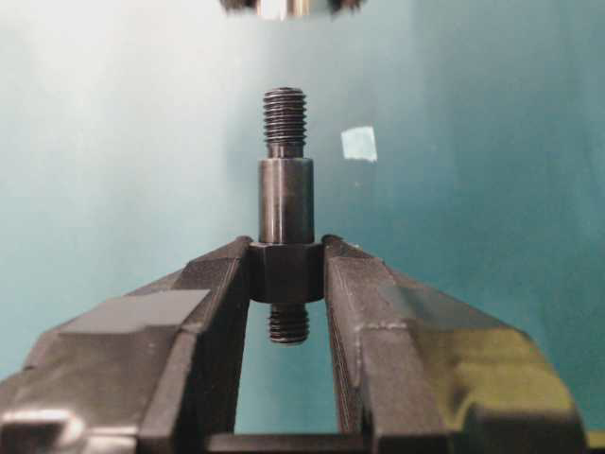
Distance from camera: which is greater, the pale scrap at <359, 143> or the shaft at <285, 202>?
The pale scrap.
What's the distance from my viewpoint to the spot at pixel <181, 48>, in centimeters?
20.8cm.
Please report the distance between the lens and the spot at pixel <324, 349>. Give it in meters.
0.185m.
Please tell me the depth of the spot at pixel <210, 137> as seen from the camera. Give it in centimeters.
20.4cm.
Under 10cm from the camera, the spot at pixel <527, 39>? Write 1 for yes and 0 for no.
0
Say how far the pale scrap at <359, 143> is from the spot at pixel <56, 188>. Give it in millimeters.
100mm.
